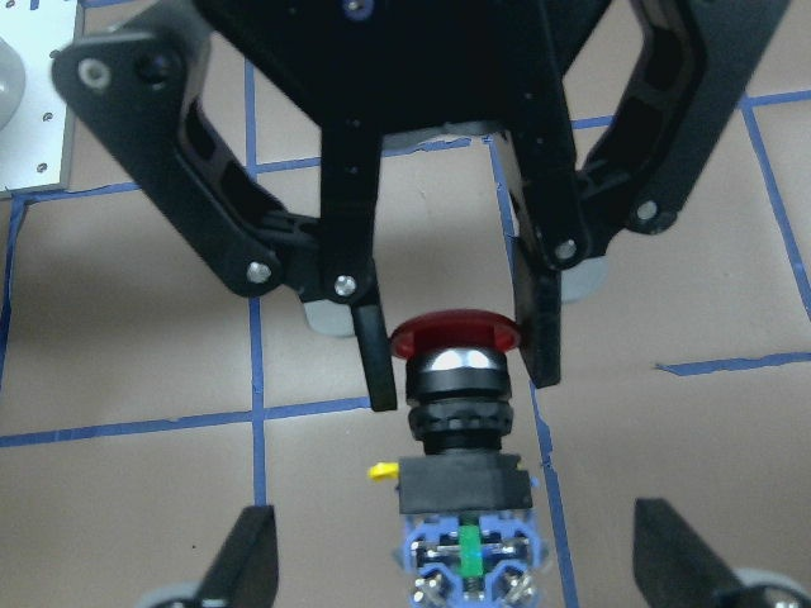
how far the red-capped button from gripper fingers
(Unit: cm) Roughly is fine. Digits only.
5
